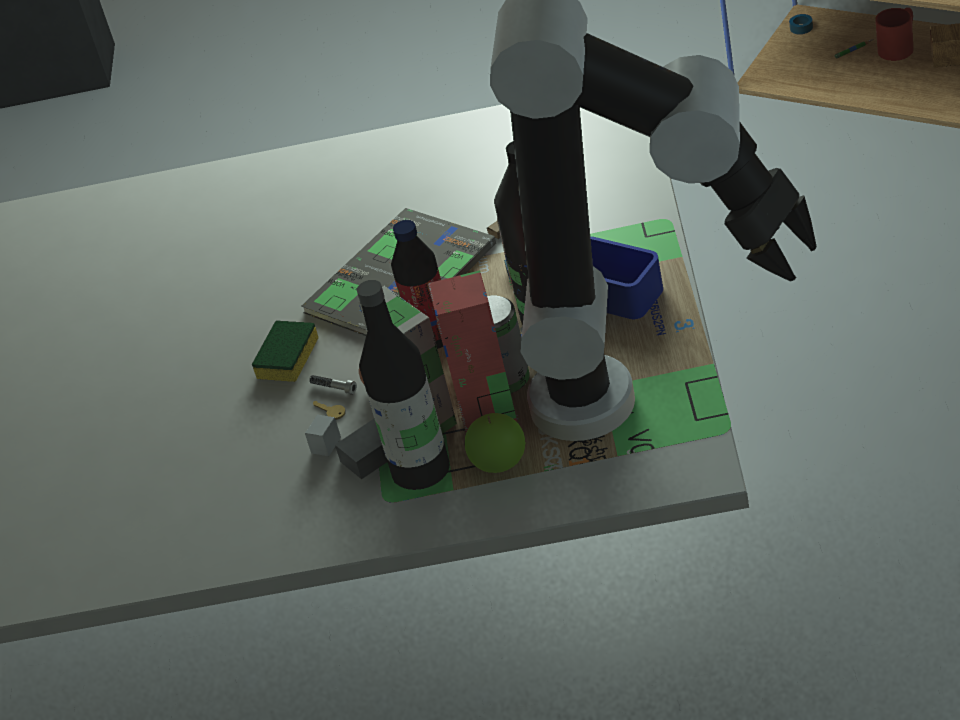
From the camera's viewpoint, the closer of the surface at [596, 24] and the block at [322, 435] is the block at [322, 435].
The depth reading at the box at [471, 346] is 2.54 m.
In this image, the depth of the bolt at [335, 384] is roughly 2.77 m.
